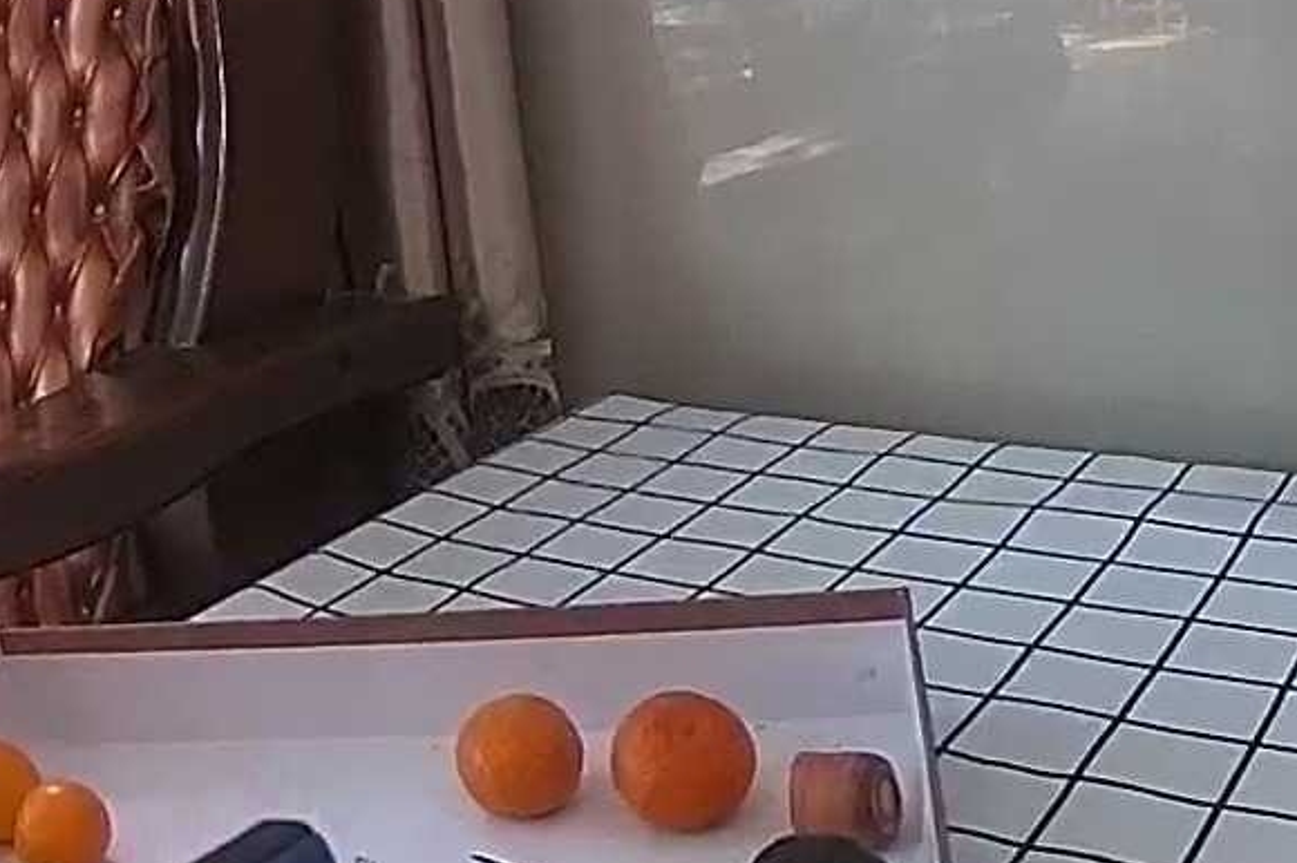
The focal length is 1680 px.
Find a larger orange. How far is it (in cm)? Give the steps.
Pixel: (680, 750)
Endpoints: (609, 760), (754, 760)
Apparent span = 754 - 609 = 145 px
Real span ≈ 4.4 cm
Depth = focal length * real span / apparent span = 1680 * 4.4 / 145 = 51.0 cm
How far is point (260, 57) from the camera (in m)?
0.81
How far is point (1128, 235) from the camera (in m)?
0.79
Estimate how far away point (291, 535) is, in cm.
83.9
